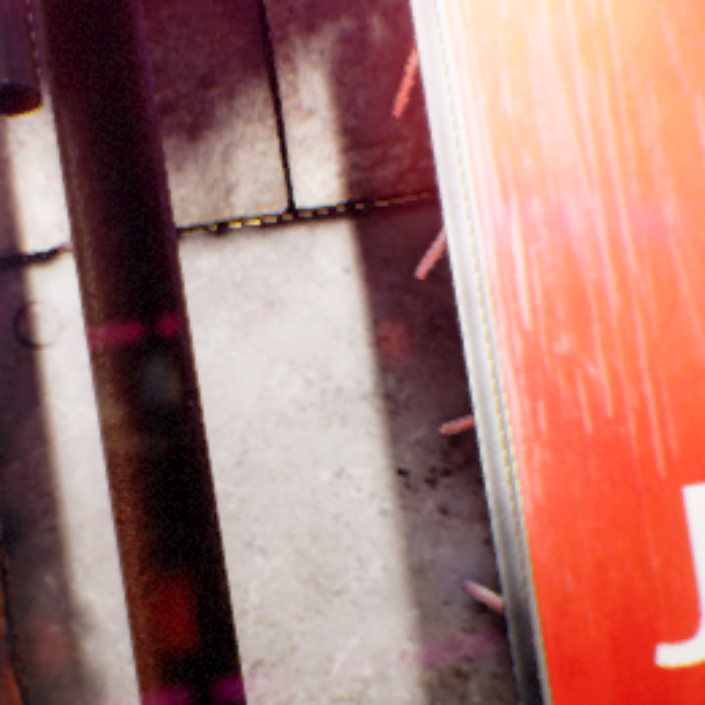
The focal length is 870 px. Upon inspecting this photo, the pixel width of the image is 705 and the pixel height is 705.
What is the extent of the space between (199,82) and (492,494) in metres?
1.78

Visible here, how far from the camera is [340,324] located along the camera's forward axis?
3.12 metres

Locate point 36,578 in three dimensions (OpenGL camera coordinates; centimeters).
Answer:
(-112, -81, -289)

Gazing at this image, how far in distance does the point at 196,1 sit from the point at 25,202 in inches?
36.4

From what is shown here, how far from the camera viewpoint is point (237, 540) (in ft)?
9.77

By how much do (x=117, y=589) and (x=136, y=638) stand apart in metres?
1.47

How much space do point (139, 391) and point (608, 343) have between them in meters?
1.42

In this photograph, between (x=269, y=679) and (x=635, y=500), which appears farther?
(x=269, y=679)

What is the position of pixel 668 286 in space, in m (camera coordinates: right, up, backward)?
(0.84, 0.16, -2.53)

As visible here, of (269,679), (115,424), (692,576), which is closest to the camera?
(115,424)

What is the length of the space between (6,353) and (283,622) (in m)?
1.37

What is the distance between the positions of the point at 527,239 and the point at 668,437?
66 cm

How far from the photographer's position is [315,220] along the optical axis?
3167 millimetres

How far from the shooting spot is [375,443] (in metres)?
3.07

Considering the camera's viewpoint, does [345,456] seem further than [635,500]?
Yes

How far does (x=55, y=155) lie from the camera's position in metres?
3.08

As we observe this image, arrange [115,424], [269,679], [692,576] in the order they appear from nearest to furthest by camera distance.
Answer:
[115,424] → [692,576] → [269,679]

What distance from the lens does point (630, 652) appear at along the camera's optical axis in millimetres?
2372

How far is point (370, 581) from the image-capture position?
3.00 meters

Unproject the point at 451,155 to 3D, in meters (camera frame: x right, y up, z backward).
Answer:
(0.26, 0.52, -2.55)

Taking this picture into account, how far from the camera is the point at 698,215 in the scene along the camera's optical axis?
2563 mm

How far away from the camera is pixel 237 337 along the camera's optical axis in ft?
10.1
